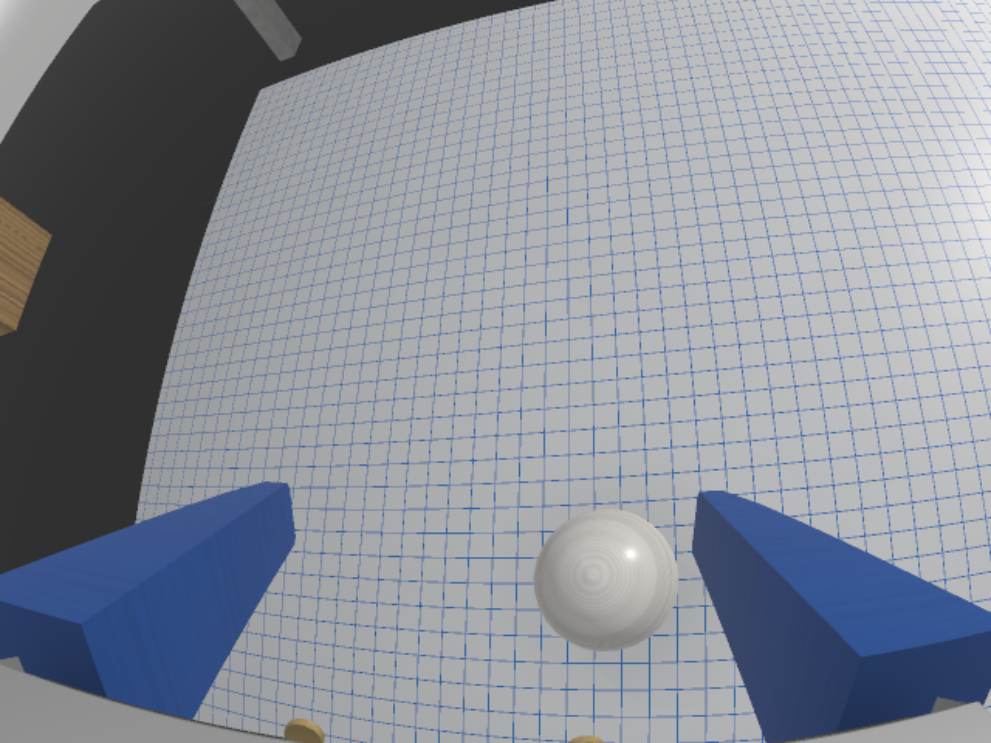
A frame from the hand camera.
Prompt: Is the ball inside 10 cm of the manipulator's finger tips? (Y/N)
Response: Y

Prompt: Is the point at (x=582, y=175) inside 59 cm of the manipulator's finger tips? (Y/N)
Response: Y

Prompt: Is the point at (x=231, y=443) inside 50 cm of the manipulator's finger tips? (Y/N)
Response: Y

